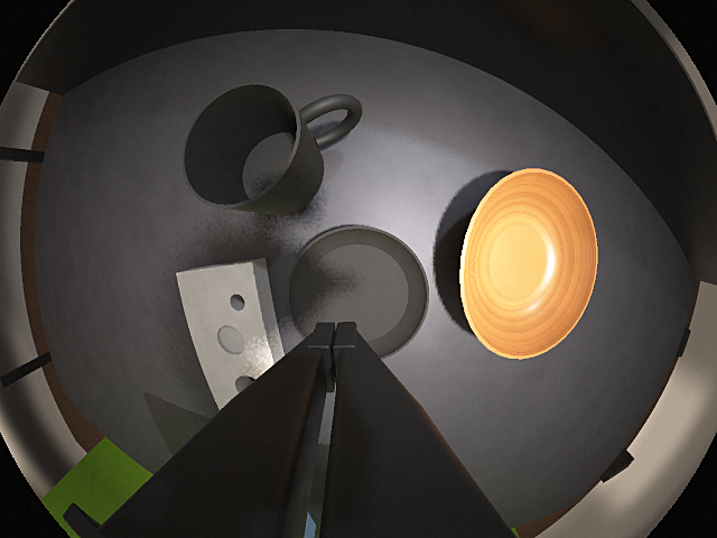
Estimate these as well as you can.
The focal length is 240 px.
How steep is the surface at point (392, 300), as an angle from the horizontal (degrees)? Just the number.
0

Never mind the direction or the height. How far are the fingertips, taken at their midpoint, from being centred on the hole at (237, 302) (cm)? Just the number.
9.0

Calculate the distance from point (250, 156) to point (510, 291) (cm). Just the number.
26.5

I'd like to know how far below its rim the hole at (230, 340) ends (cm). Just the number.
0.4

